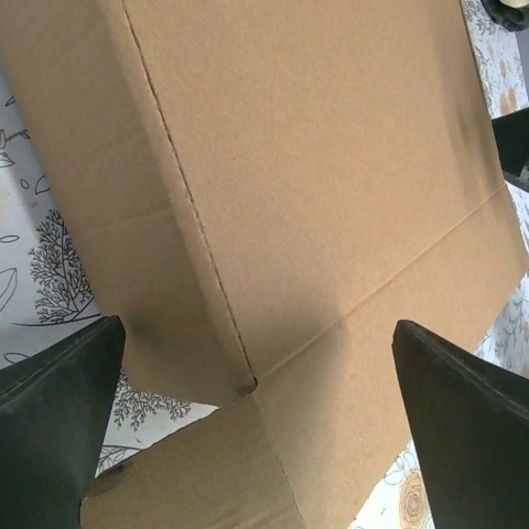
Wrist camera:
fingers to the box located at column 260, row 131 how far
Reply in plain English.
The separation between the fingertips and the box located at column 260, row 131 measures 6.2 centimeters.
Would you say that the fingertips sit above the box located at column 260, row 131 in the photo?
No.
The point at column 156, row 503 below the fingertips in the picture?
Yes.
